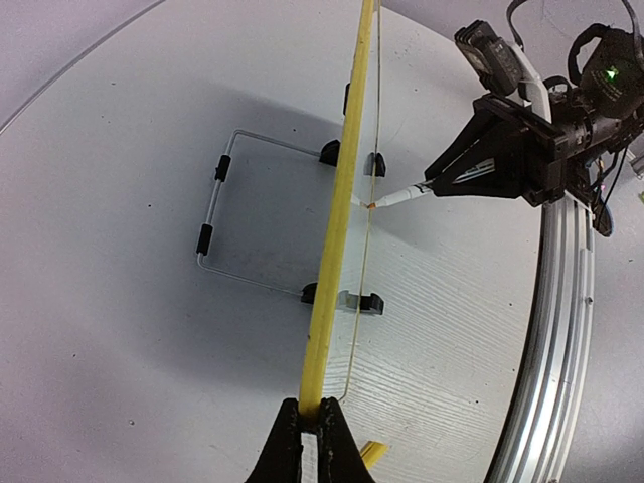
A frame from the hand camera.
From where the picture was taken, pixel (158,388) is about 9.8 inches away.
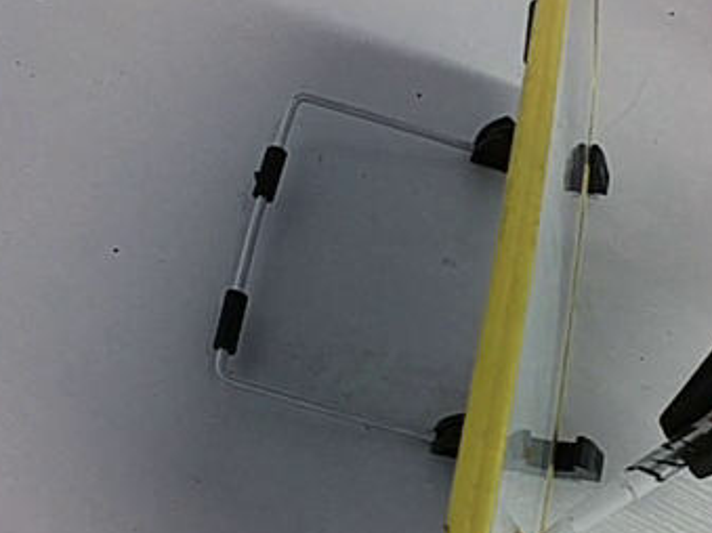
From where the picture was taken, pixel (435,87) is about 15.6 inches away.
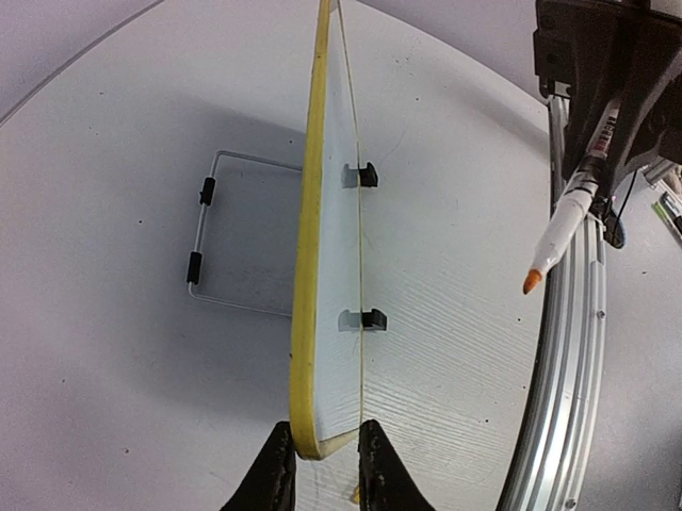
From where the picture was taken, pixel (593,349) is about 14.1 inches away.
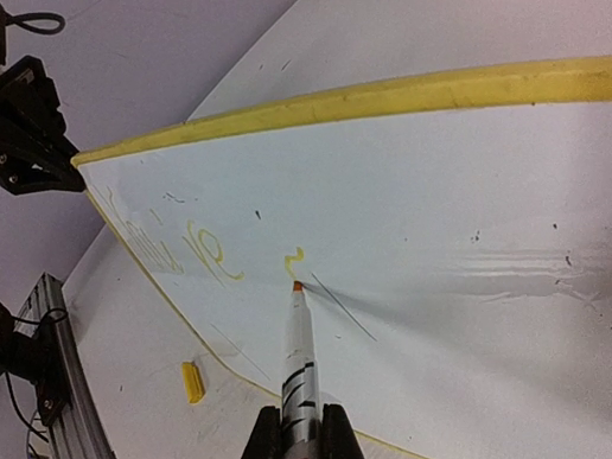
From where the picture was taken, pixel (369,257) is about 4.3 inches away.
